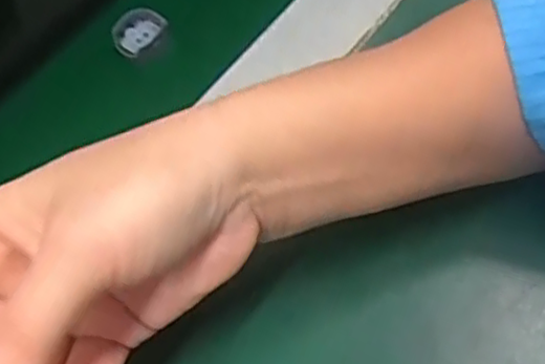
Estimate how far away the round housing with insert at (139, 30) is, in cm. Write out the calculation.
Edges: (155, 11), (120, 54)
True span: about 3.0 cm
Span in pixels = sqrt((155 - 120)^2 + (54 - 11)^2) = 55 px
Focal length: about 700 px
Distance = focal length * true span / span in pixels = 700 * 3.0 / 55 = 38.2 cm
